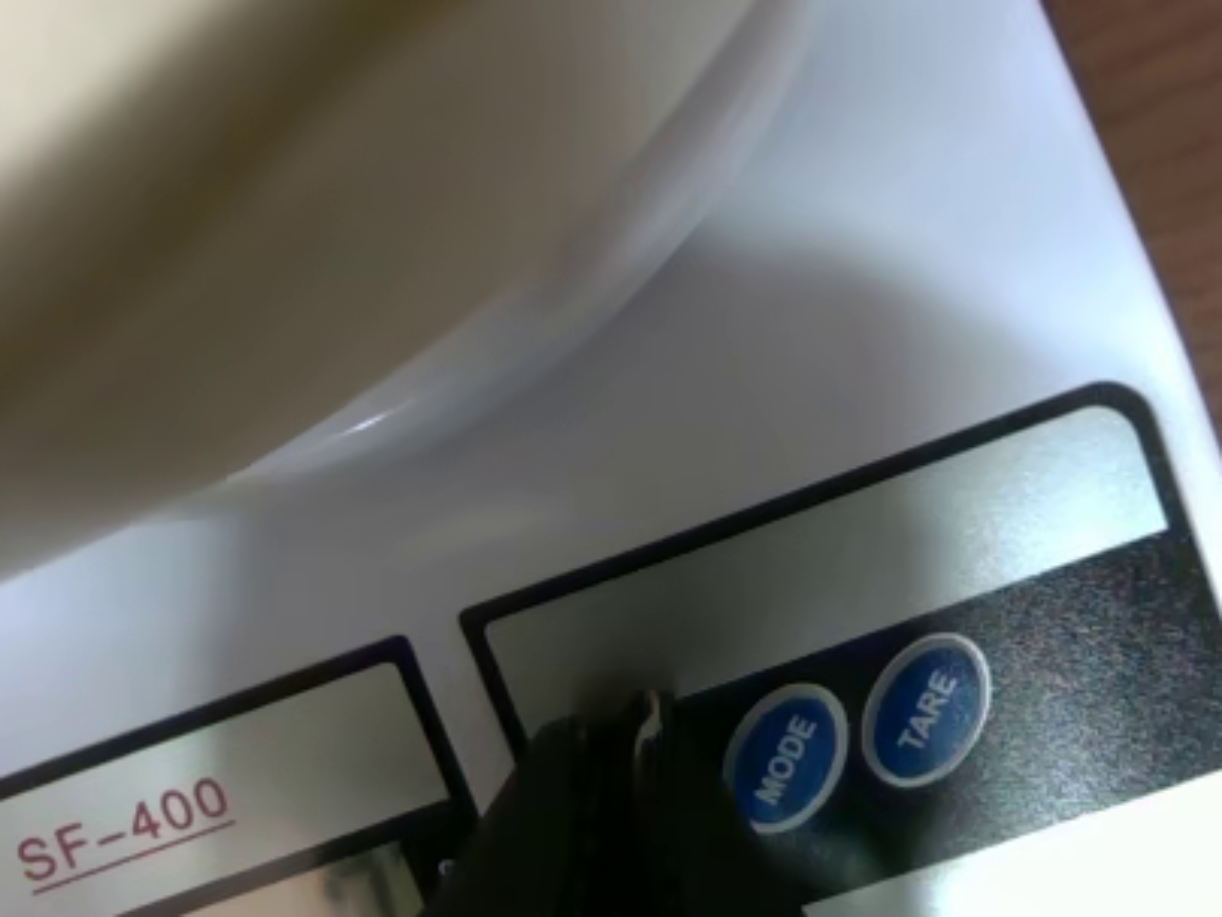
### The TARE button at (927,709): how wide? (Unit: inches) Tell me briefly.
The width across the TARE button at (927,709) works out to 0.4 inches.

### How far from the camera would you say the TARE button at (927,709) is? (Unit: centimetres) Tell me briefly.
The range from the camera to the TARE button at (927,709) is 9.3 centimetres.

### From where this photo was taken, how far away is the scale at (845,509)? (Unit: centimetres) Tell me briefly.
The scale at (845,509) is at a depth of 9.3 centimetres.

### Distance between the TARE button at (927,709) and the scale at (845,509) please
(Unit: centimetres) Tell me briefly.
As the crow flies, the TARE button at (927,709) to the scale at (845,509) is 2.1 centimetres.

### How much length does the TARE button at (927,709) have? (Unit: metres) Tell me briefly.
Measured end to end, the TARE button at (927,709) is approximately 0.016 metres.

